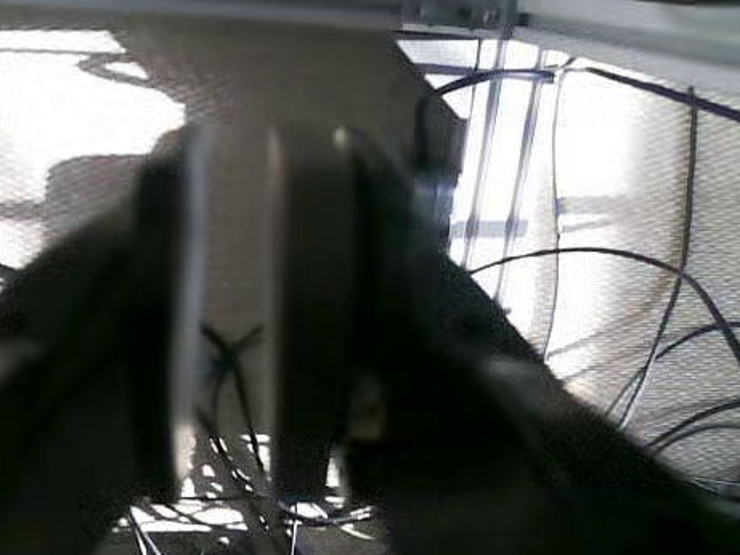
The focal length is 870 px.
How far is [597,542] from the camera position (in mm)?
64

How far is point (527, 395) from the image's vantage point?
78 mm

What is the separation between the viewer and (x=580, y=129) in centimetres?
71.6

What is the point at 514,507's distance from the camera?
74 millimetres

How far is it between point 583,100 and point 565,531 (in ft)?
2.239

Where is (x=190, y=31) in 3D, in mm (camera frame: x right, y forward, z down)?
(-128, 600, -174)

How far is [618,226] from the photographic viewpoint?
74.9 centimetres

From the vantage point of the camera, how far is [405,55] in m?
0.621

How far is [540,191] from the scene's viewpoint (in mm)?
730

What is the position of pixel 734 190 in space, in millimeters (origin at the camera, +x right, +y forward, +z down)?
(295, 764, -73)

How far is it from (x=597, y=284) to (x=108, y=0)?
45.9cm

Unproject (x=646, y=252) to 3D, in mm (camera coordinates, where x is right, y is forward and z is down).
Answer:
(224, 763, -22)

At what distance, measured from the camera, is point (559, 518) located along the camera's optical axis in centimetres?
6.7

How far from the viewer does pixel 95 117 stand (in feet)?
2.025
